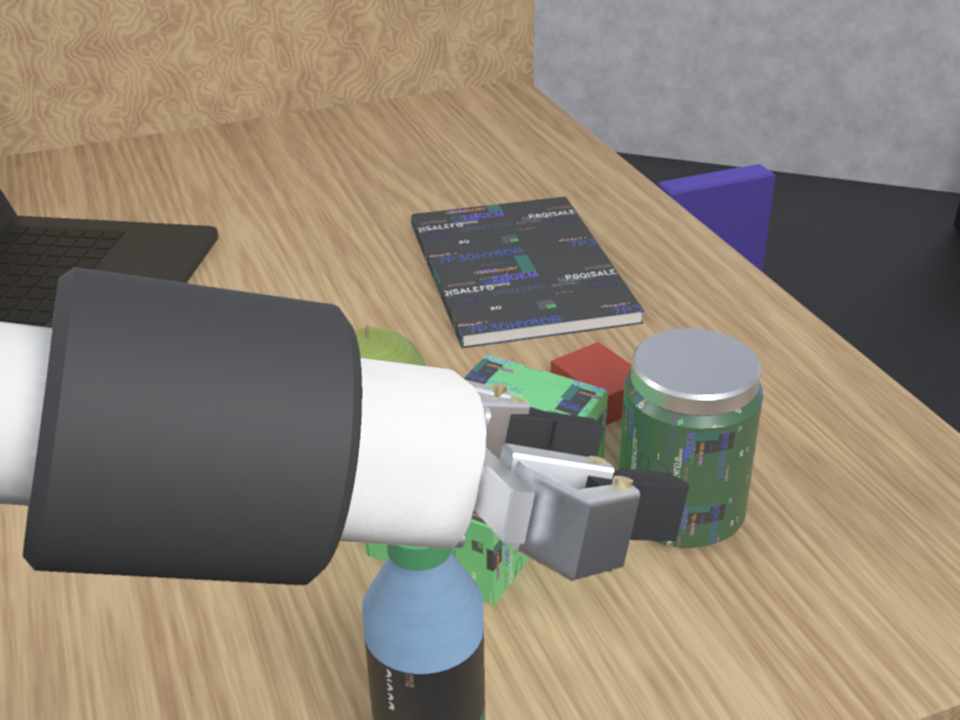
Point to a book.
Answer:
[522,272]

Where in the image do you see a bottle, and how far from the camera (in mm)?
(424, 638), 531 mm

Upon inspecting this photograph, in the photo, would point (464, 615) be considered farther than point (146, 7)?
No

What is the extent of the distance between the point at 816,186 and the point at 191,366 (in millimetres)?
3084

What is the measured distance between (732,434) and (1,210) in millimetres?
765

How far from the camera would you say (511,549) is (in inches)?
27.80

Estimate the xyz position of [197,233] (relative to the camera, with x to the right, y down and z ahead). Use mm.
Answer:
(-266, -119, 1100)

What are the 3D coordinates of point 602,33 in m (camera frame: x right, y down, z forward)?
(0.334, -0.890, 3.182)

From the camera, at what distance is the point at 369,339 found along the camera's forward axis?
817 millimetres

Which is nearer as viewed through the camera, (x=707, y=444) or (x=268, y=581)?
(x=268, y=581)

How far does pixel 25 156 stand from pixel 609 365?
76.2cm

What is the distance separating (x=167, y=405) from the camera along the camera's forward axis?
24.6 cm

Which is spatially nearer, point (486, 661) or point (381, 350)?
point (486, 661)

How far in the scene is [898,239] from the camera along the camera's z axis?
113.35 inches

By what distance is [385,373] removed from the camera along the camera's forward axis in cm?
28.7

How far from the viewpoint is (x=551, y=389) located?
30.98 inches

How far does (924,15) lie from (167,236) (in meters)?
2.39

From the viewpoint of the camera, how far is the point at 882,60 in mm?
2981

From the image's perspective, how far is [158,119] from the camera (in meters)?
1.33
